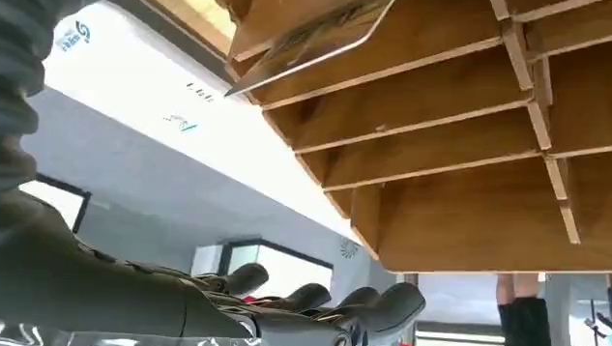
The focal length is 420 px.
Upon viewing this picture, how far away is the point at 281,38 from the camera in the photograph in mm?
166

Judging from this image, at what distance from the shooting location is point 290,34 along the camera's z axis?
0.532 ft

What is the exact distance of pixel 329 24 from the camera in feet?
0.471

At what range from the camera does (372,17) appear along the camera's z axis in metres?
0.121
